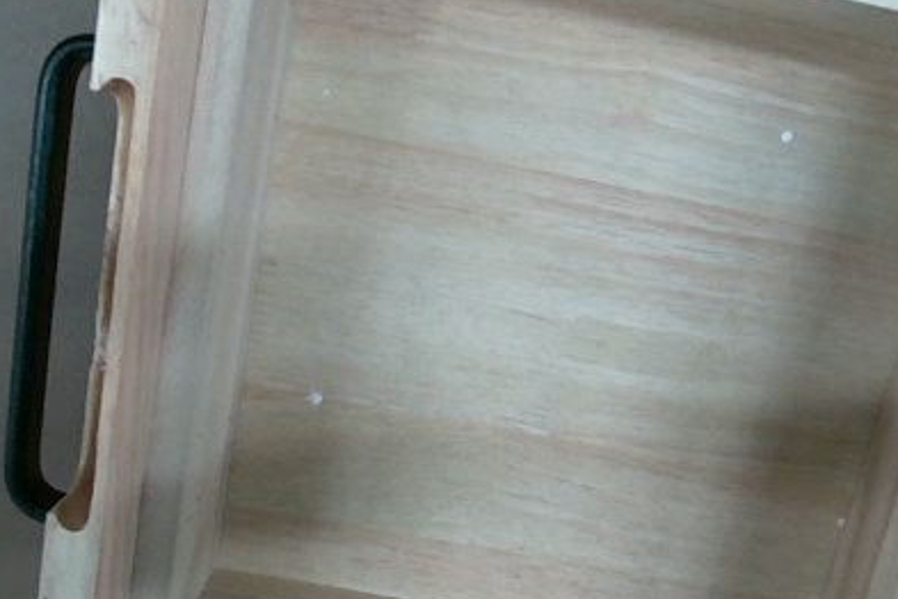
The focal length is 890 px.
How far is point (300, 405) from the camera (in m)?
0.361
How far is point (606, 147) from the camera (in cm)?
34.1
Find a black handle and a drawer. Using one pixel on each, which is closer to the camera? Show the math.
Black handle: pixel (62, 69), depth ≈ 27.5 cm
Drawer: pixel (606, 275), depth ≈ 35.2 cm
Depths: 27.5 < 35.2
Closer to the camera: black handle
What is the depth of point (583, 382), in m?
0.362
